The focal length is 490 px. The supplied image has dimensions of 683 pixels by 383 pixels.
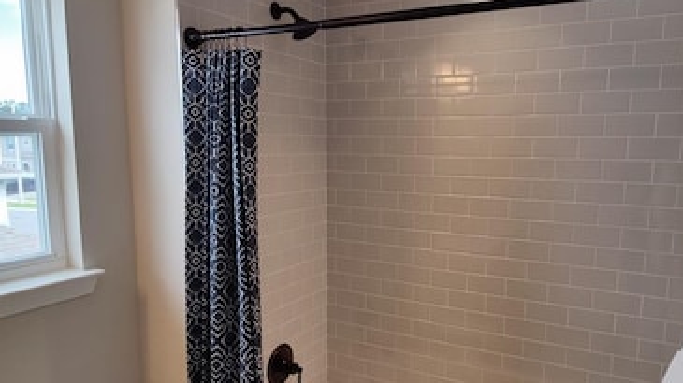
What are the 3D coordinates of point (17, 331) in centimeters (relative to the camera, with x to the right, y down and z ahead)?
(-92, 41, 146)

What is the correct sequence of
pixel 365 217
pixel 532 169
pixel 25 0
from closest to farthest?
1. pixel 25 0
2. pixel 532 169
3. pixel 365 217

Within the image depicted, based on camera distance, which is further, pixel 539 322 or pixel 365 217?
pixel 365 217

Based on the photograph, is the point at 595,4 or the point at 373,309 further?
the point at 373,309

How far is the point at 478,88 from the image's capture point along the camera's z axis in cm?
197

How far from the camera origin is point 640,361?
68.3 inches

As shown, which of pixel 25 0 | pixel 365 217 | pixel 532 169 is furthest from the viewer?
pixel 365 217

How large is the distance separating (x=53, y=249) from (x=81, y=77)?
0.55 metres

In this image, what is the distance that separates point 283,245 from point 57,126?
0.91 meters

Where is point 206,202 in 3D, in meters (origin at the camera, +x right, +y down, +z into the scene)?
(-0.43, 0.04, 1.61)

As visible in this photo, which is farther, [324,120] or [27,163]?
[324,120]

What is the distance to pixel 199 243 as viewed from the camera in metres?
1.63

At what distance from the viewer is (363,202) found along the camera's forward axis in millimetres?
2247

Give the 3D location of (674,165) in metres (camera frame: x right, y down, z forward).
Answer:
(1.18, -0.09, 1.66)

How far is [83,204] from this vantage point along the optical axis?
5.33 ft

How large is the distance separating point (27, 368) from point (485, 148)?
173cm

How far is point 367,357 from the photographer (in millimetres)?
2309

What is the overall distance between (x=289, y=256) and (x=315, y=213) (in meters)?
0.25

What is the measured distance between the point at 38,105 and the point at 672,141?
2.10m

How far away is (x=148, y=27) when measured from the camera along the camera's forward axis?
5.50ft

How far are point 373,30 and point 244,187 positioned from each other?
3.39ft

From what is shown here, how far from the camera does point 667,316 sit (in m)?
1.69

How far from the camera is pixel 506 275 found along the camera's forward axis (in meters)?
1.96
